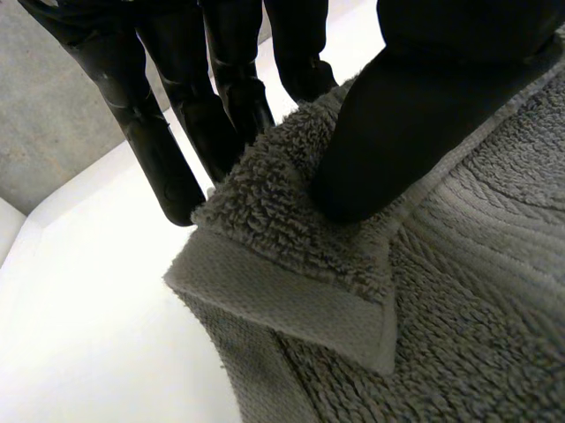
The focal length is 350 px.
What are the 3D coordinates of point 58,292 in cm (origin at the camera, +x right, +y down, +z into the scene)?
(-18.7, 6.5, 28.6)

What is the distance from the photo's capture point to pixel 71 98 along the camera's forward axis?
510mm

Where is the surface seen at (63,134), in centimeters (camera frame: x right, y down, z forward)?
(-33.8, -12.3, 52.7)

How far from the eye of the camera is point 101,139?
55.0 cm

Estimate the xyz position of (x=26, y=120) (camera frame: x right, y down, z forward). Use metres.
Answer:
(-0.375, -0.138, 0.502)

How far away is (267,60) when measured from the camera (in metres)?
0.505

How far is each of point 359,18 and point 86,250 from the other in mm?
422

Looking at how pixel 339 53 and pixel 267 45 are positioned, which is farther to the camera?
pixel 267 45

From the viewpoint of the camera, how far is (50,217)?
18.02 inches

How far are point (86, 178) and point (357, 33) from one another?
1.395 ft

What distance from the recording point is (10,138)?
19.84 inches

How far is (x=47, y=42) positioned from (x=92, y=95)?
0.269 feet

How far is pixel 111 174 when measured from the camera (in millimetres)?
457

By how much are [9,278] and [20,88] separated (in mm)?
282

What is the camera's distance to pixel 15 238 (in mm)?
478

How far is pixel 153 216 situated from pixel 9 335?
5.75 inches

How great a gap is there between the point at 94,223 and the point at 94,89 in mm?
268

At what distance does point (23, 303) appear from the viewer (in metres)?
0.306

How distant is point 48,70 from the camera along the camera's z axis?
0.486 m
